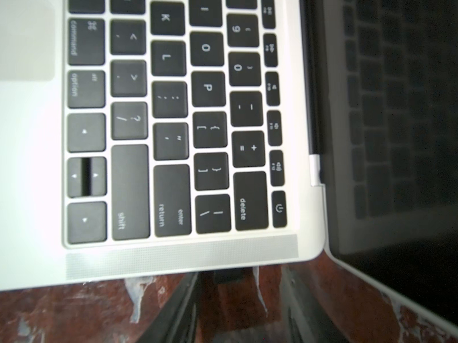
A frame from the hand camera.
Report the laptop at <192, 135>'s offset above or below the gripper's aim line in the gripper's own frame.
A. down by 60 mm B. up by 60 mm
B.
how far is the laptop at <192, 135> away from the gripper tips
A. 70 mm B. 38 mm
A.
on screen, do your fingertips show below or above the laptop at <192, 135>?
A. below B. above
A.
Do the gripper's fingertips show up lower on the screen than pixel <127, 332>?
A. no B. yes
A.
